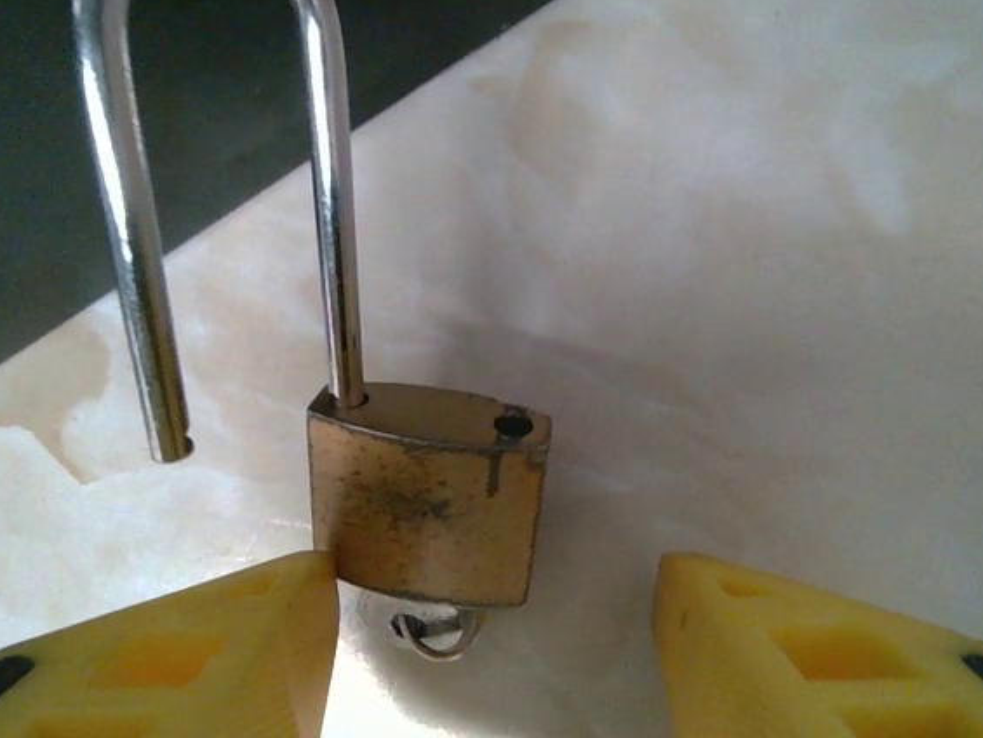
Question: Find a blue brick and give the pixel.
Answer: no blue brick visible

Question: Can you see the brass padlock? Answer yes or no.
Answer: yes

